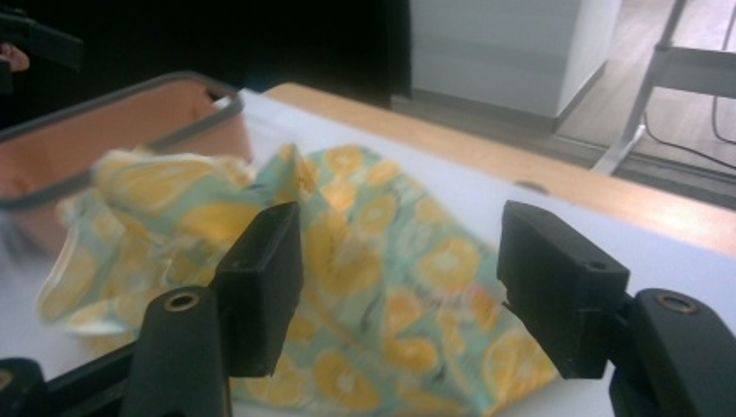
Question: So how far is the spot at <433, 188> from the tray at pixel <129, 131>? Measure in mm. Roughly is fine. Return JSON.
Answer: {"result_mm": 424}

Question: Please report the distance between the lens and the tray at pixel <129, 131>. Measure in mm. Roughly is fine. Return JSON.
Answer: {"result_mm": 521}

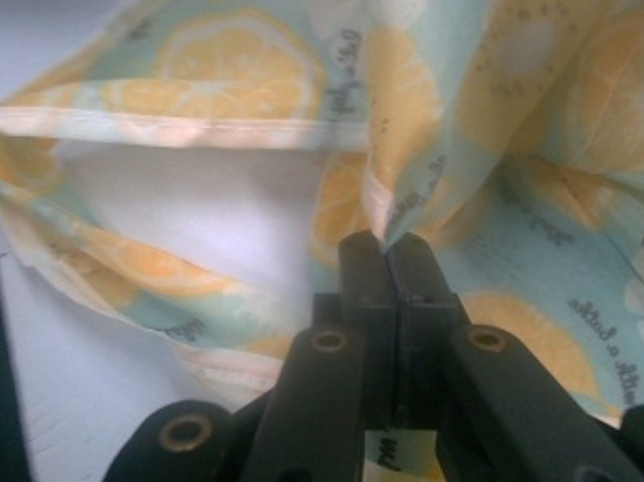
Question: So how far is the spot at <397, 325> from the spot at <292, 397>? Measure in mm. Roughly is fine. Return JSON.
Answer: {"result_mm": 30}

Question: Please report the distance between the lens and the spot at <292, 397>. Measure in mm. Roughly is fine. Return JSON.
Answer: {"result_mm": 61}

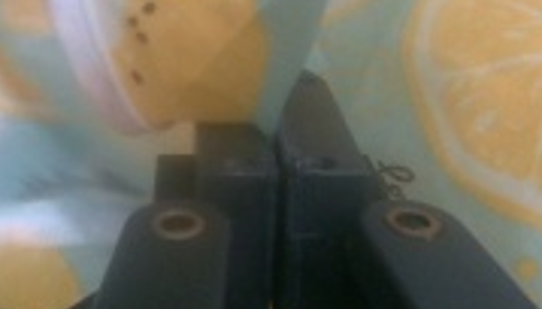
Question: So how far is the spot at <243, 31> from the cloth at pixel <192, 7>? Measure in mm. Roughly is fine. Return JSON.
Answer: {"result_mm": 13}

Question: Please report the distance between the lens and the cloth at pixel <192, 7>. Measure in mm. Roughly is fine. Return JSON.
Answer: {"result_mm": 137}

